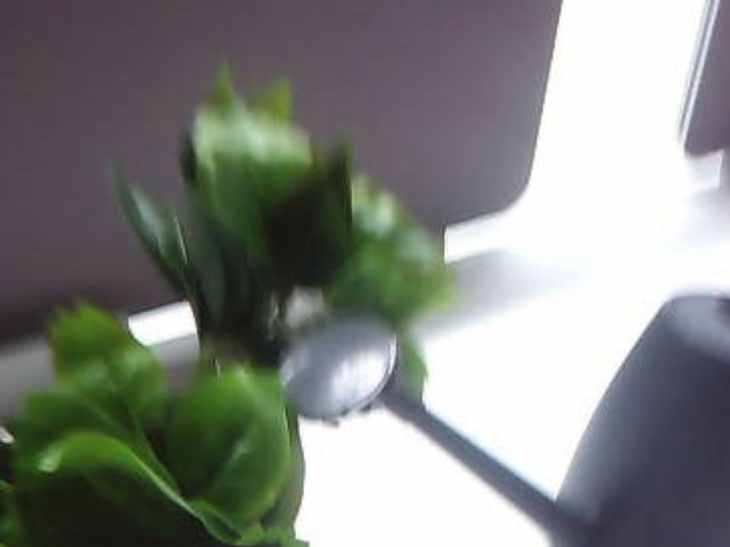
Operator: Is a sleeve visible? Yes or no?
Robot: no
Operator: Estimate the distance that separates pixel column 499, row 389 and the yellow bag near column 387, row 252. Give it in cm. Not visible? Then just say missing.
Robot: missing
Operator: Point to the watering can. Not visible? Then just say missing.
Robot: column 696, row 465
